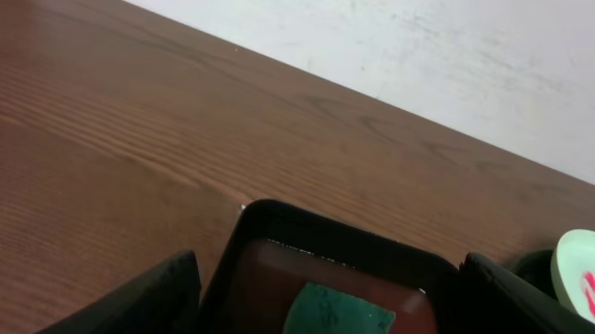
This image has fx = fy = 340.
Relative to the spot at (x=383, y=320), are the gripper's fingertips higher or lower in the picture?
Higher.

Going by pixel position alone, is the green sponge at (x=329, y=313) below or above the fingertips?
Below.

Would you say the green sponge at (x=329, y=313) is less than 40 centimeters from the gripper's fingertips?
Yes.

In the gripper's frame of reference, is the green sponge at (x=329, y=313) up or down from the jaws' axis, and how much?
13.0 centimeters down.

